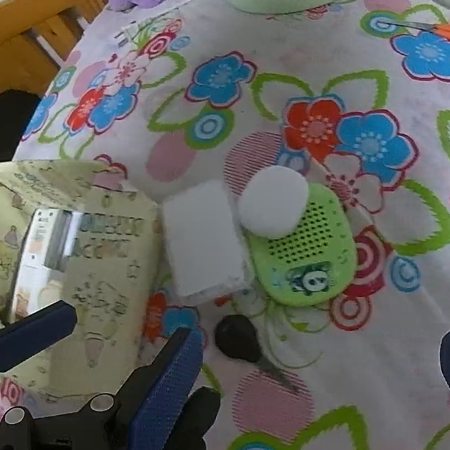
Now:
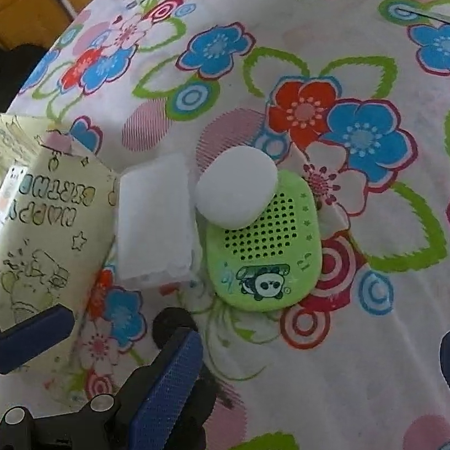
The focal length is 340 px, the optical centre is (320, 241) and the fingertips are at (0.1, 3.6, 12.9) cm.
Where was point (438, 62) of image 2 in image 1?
[421, 68]
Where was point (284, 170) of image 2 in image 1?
[311, 182]
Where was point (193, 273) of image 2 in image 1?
[247, 282]
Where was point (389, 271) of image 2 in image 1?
[412, 254]
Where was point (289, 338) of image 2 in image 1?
[338, 324]
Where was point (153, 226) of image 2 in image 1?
[205, 246]
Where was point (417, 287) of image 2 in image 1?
[437, 264]
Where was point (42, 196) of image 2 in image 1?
[100, 232]
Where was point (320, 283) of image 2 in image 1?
[358, 273]
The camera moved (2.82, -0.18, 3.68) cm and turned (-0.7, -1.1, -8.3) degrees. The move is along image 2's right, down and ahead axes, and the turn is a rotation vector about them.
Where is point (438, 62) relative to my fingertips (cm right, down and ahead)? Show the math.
Same point in image 1: (421, 68)
Lens distortion: too large to triangulate
Estimated depth ≈ 25.9 cm
Right of the camera ≈ 10.5 cm
Down from the camera ≈ -16.0 cm
From the fingertips = (right, down, depth) − fingertips = (10.5, -16.0, 25.9) − (0.1, 3.6, 12.9) = (10.4, -19.6, 13.0) cm
Would closing now pinch that exact spot? no
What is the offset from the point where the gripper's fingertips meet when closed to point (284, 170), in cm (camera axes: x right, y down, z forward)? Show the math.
Same point in image 1: (311, 182)
Lens distortion: small
Corrected for the turn = (311, 182) rotated by (0.7, 1.1, 8.3) degrees = (326, 178)
Shift in x = 326 − 284 = 42 px
Pixels from centre = 326 − 320 = 6 px
Depth = (focal length × move right − pixels from centre × move ahead) / shift = (340 × 2.82 − 6 × 3.68) / 42 = (958.8 − 22.08) / 42 = 936.72 / 42 = 22.3 cm
Right of the camera = (x − centre x) × depth / focal length = (284 − 320) × 22.3 / 340 = -2.4 cm
Down from the camera = (y − centre y) × depth / focal length = (170 − 241) × 22.3 / 340 = -4.7 cm
From the fingertips = (right, down, depth) − fingertips = (-2.4, -4.7, 22.3) − (0.1, 3.6, 12.9) = (-2.5, -8.3, 9.4) cm
Would closing now pinch that exact spot? no
